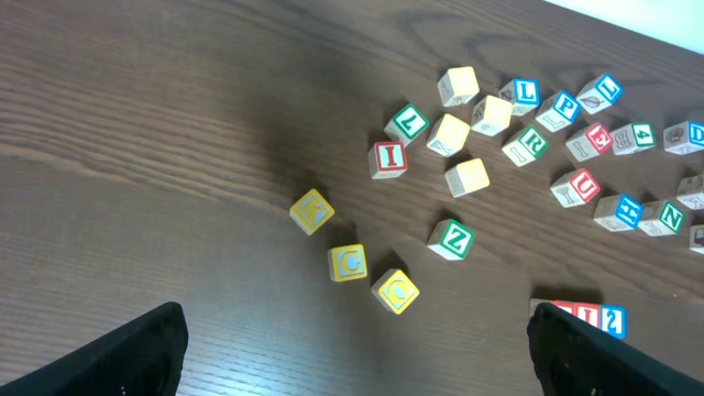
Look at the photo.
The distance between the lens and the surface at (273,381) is 32 centimetres.
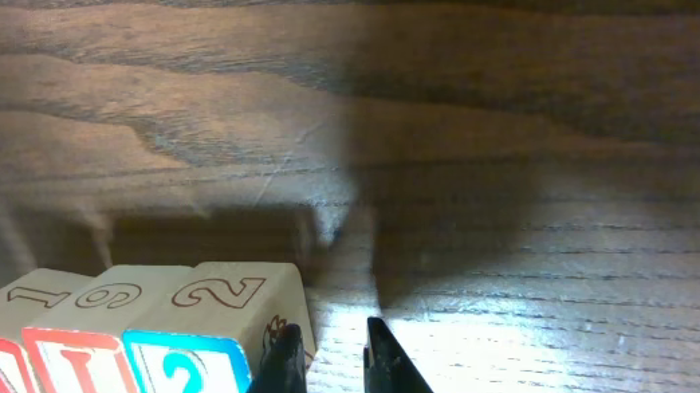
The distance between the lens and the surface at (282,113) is 9 centimetres.
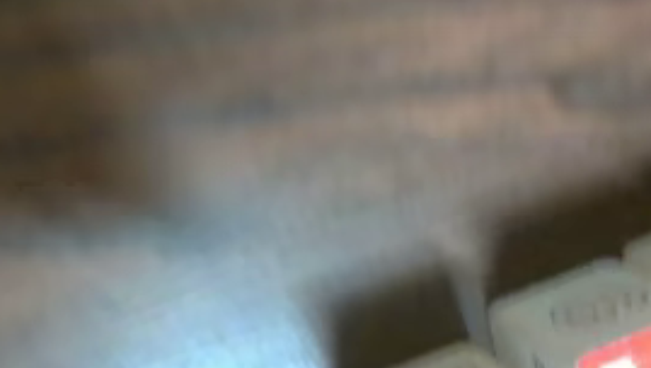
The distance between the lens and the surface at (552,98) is 15 centimetres.
